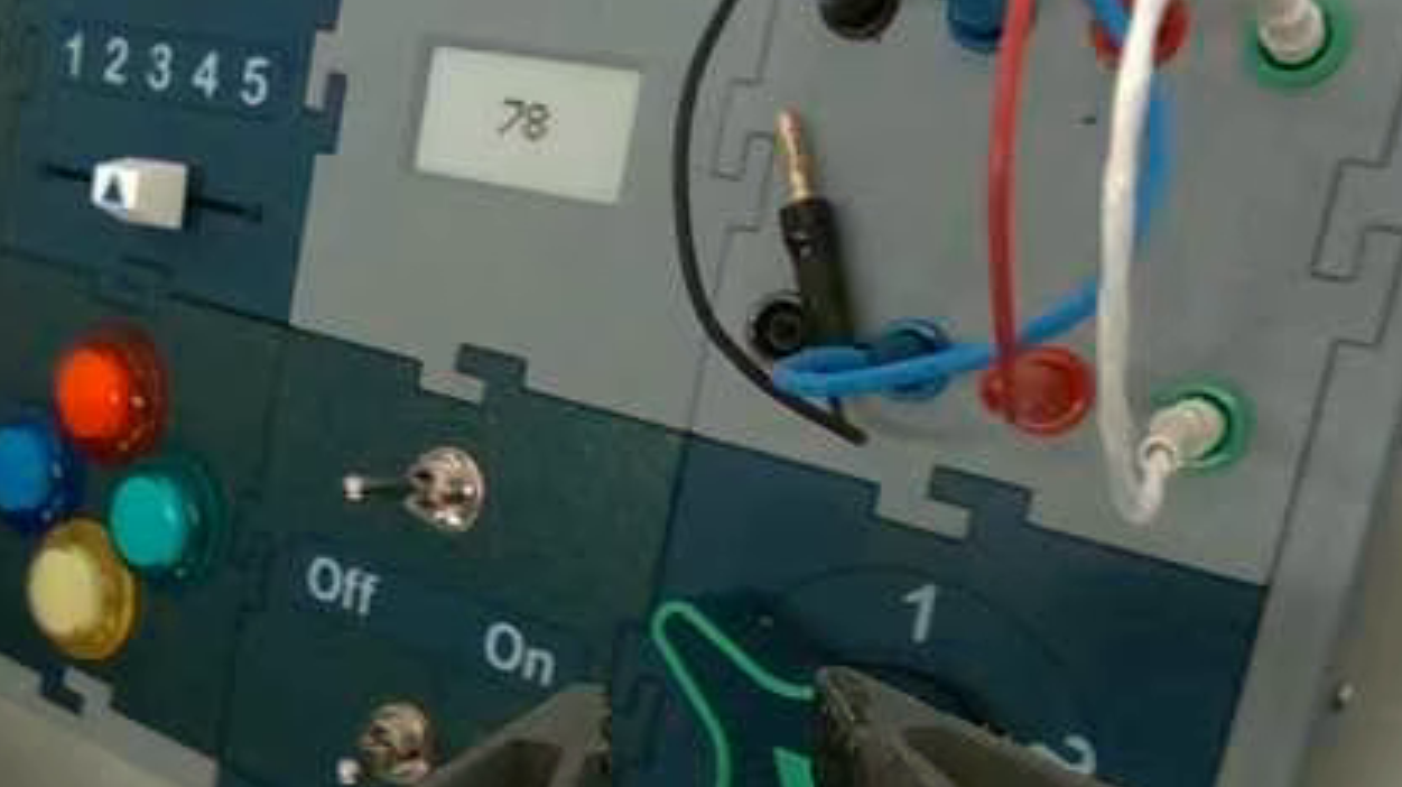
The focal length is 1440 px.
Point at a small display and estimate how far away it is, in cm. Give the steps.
Location: (526, 116)
Edge pixels: (518, 187), (538, 57)
Size in pixels = sqrt((538 - 518)^2 + (187 - 57)^2) = 132 px
Actual size: about 2.4 cm
Depth = focal length * actual size / size in pixels = 1440 * 2.4 / 132 = 26.2 cm
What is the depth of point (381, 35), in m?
0.287
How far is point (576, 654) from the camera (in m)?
0.269
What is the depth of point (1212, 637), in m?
0.212
